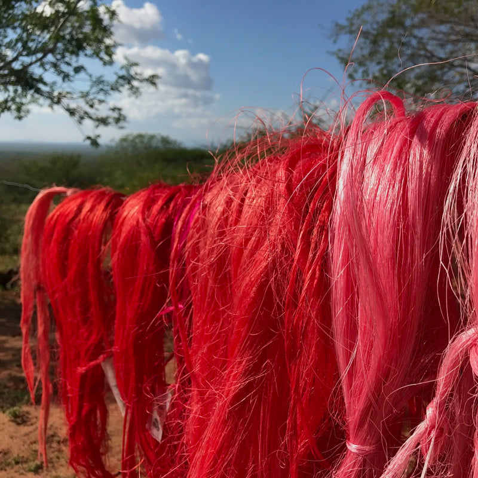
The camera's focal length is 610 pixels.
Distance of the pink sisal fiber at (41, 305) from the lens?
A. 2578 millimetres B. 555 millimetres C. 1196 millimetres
C.

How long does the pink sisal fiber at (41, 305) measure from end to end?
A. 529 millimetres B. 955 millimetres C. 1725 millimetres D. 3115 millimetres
A.

